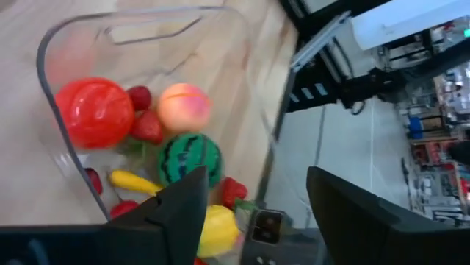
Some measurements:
Suppose the red berry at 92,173 gets nudged to the left in the picture; would it end up more centred?

no

Which of the red strawberry at 145,129 or the red berry would a wiper moving downward from the image's top border reach sooner?

the red strawberry

Answer false or true: in the wrist camera view, the gripper is to the right of the red berry.

true

Reading the picture downward from its upper edge, which comes last, the red berry or the red strawberry at 145,129?

the red berry

